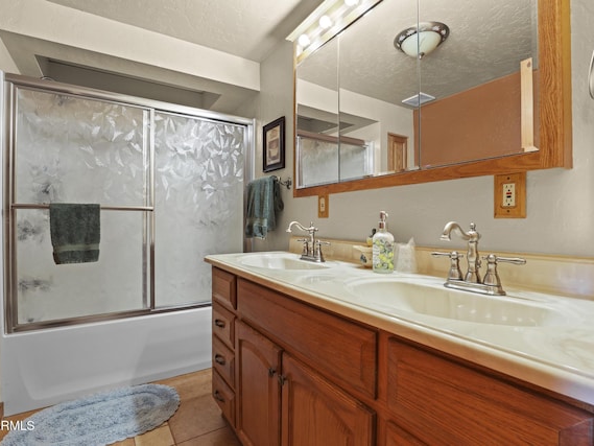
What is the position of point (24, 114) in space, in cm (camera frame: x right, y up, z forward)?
(-156, 62, 174)

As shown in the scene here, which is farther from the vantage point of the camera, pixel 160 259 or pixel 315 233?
pixel 160 259

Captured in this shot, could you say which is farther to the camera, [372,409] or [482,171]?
[482,171]

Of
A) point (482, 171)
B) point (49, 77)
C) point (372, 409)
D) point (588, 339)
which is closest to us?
point (588, 339)

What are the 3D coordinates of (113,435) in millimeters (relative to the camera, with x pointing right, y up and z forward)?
(-880, -1014, 1463)

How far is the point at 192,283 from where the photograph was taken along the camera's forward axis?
228 centimetres

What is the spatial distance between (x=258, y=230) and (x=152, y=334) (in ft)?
3.25

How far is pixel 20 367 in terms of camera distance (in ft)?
5.48

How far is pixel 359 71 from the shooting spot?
4.74 ft

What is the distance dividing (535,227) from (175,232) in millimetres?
2046

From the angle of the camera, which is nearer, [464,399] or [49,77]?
[464,399]

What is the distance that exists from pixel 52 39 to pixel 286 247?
5.87 feet

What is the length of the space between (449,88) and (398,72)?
0.25 metres

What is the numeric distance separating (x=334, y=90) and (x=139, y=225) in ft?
5.02

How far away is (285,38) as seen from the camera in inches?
79.6

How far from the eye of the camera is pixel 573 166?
805mm

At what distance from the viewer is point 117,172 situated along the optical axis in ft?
6.60

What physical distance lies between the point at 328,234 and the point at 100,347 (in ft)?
5.13

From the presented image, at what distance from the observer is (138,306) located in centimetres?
206

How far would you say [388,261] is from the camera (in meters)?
1.13

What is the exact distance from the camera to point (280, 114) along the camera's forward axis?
2120mm

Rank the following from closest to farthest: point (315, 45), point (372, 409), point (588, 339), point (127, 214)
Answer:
1. point (588, 339)
2. point (372, 409)
3. point (315, 45)
4. point (127, 214)

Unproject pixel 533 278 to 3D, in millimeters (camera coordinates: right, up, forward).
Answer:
(642, -150, 844)
